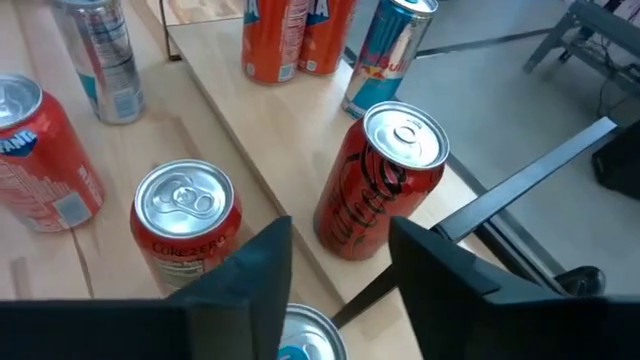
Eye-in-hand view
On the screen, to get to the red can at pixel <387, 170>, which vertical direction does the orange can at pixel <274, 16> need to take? Down
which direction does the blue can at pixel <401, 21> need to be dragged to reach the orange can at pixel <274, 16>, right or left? Left
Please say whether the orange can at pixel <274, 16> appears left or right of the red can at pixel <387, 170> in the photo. Left
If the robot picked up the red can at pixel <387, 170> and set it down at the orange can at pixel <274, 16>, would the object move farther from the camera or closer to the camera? Farther
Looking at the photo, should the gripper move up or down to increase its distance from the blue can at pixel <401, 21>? Down
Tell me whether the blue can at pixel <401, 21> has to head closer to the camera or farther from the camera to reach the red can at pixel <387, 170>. Closer
